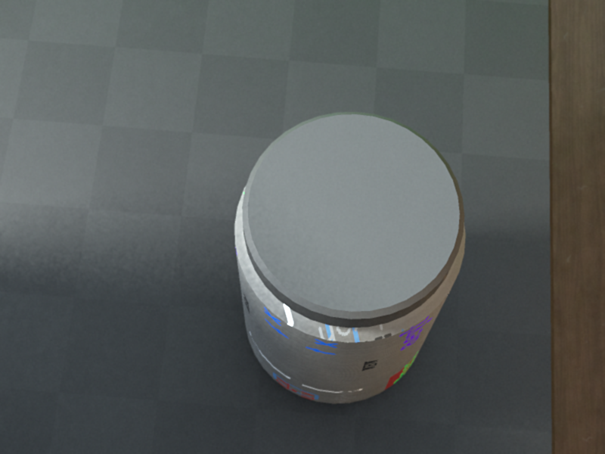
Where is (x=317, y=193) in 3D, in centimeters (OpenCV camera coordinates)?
(0.5, -1.1, 35.2)

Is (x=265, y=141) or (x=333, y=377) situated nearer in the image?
(x=333, y=377)

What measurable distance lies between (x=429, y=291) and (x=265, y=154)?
7.4 centimetres

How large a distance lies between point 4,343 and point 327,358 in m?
0.17

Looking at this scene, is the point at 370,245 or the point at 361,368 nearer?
the point at 370,245

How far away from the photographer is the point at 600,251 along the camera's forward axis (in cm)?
114.3

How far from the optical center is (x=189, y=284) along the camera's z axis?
48.0 centimetres

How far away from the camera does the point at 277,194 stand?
1.153 ft

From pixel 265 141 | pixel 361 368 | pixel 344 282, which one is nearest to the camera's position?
pixel 344 282

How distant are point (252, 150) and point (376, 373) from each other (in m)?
0.14

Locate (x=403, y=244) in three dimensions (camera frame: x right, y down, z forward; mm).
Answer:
(34, 6, 346)

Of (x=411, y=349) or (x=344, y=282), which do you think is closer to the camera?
(x=344, y=282)

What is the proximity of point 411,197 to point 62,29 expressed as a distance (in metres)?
0.25

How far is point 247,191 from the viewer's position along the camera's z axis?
0.35 meters

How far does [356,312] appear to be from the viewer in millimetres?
338

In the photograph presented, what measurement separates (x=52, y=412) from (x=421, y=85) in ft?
0.78

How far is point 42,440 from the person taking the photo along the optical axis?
0.45m

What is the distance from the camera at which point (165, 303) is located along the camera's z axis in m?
0.48

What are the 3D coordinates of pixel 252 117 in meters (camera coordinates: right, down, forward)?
(-0.025, -0.054, 0.511)

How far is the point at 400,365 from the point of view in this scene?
422 millimetres

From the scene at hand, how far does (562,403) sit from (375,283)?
799 millimetres

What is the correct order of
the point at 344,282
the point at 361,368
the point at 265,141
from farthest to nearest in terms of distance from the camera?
the point at 265,141 → the point at 361,368 → the point at 344,282

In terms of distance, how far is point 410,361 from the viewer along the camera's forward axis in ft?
1.43
